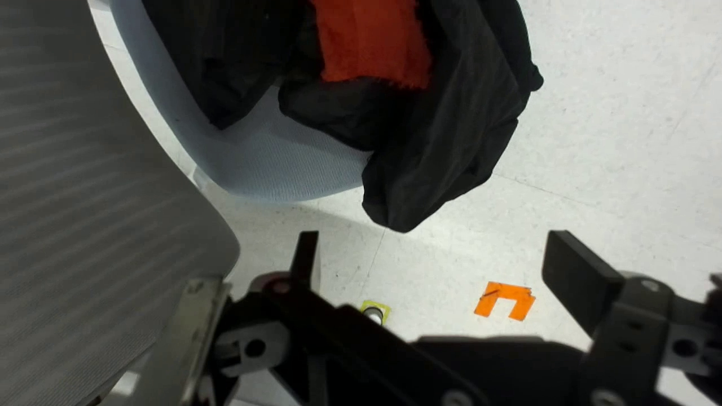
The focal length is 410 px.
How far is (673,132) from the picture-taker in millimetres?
1091

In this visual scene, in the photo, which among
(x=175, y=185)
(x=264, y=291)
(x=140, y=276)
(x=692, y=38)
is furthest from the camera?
(x=692, y=38)

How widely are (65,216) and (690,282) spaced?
59.74 inches

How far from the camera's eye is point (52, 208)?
1.275 feet

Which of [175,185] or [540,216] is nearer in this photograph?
[175,185]

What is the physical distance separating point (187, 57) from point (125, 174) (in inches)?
5.97

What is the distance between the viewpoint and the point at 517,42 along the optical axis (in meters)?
0.493

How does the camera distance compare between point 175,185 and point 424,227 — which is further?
point 424,227

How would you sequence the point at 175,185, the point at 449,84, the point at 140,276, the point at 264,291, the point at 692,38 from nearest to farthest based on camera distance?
1. the point at 264,291
2. the point at 449,84
3. the point at 140,276
4. the point at 175,185
5. the point at 692,38

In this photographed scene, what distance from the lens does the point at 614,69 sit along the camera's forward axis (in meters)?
1.046

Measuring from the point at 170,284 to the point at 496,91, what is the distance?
375mm

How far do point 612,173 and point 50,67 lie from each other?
1228mm

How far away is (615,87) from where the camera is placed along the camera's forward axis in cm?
106.1

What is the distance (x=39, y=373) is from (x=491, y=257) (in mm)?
1097

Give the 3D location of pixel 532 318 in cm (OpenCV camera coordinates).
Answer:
(52.6, 35.4, 127.6)

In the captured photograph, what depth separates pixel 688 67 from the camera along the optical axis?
1.040 m

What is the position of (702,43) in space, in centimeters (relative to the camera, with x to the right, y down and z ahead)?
(83.8, -39.7, 102.0)

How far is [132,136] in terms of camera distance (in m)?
0.516

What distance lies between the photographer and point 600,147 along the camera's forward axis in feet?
3.637

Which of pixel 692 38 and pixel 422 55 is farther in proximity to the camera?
pixel 692 38

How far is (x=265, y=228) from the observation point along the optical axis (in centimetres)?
120.1

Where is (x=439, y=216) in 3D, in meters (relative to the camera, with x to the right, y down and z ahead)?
(0.219, 0.036, 1.177)

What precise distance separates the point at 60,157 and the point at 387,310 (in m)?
1.017
